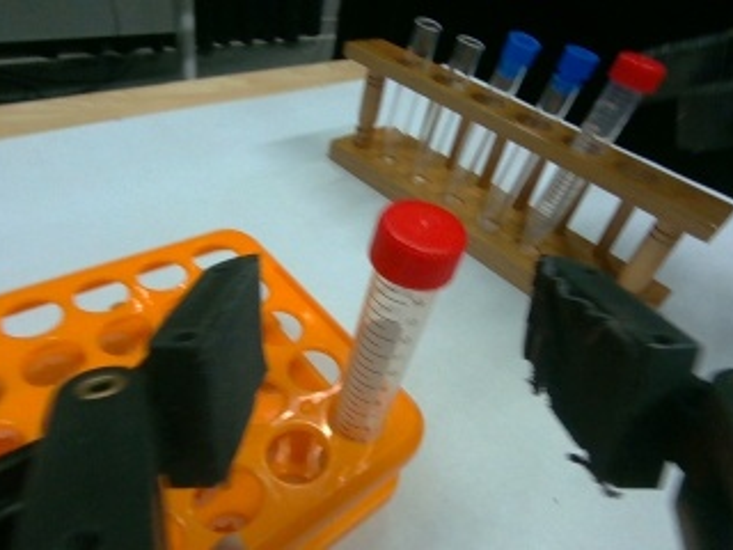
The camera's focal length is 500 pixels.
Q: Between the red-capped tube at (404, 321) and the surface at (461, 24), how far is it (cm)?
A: Roughly 122.8cm in a straight line.
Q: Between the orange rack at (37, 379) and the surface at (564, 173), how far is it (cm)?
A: Roughly 26.1cm in a straight line.
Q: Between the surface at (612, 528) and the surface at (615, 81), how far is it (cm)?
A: Roughly 19.5cm in a straight line.
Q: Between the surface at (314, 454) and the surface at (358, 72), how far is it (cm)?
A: Roughly 53.3cm in a straight line.
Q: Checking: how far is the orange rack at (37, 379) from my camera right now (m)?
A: Its depth is about 0.149m.
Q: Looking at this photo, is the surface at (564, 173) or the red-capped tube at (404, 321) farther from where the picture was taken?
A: That's the surface at (564, 173).
